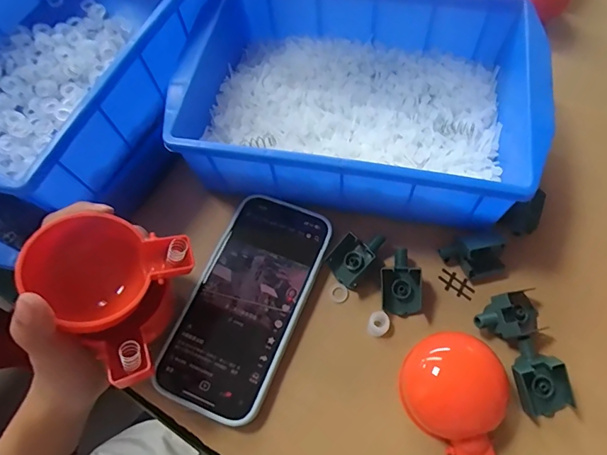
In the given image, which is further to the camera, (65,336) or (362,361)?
(362,361)

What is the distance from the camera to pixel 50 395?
0.258m

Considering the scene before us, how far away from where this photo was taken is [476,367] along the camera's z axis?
255 millimetres

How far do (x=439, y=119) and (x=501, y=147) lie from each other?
5.3 centimetres

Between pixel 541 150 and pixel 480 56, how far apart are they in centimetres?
14.2

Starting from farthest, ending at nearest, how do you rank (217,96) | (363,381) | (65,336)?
1. (217,96)
2. (363,381)
3. (65,336)

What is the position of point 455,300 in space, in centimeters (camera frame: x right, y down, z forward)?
(10.8, 5.1, 29.8)

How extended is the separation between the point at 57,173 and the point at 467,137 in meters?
0.287

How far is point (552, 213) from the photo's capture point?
0.312 metres

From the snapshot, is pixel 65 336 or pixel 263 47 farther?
pixel 263 47

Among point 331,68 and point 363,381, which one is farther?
point 331,68

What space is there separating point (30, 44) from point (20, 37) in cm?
1.0

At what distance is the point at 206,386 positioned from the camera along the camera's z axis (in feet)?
0.917

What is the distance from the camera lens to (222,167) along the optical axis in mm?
297

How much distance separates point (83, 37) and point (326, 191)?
0.814ft

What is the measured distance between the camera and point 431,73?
1.169 ft

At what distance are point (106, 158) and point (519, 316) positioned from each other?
308mm

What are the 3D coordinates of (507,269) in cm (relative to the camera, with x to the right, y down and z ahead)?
(14.7, 3.0, 29.9)

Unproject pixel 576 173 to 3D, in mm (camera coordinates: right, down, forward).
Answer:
(219, -44, 328)

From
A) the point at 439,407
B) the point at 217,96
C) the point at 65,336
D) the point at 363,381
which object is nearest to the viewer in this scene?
the point at 65,336

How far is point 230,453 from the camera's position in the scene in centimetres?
27.5

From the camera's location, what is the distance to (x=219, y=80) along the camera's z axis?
335mm

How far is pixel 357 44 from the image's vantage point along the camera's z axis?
1.204ft
